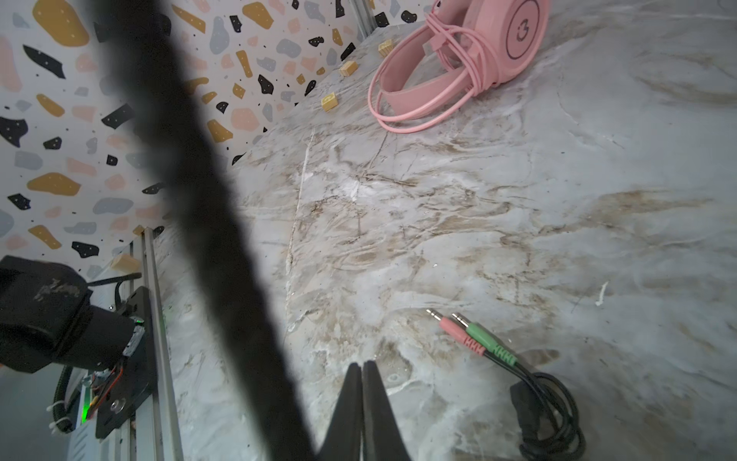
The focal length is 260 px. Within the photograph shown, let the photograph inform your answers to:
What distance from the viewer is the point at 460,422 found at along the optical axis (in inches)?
6.40

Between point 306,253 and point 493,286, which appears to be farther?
point 306,253

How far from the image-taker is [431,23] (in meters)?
0.341

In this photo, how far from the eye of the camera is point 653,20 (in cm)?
28.2

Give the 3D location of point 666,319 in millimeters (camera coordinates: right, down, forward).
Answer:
(175, 49, 149)

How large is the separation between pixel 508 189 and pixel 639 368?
145 millimetres

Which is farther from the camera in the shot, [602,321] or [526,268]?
[526,268]

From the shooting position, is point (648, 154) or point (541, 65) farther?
point (541, 65)

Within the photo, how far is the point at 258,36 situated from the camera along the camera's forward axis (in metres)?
0.581

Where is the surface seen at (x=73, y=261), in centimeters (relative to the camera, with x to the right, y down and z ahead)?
(-58.7, 6.4, 52.6)

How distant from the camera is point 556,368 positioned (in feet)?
0.516

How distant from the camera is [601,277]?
173 millimetres

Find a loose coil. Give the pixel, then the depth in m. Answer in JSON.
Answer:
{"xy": [550, 402], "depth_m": 0.149}

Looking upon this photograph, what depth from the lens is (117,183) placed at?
0.524m

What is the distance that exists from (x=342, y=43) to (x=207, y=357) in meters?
0.736

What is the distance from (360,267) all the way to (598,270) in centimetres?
18.6

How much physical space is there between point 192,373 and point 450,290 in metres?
0.285

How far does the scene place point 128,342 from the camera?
1.082 ft
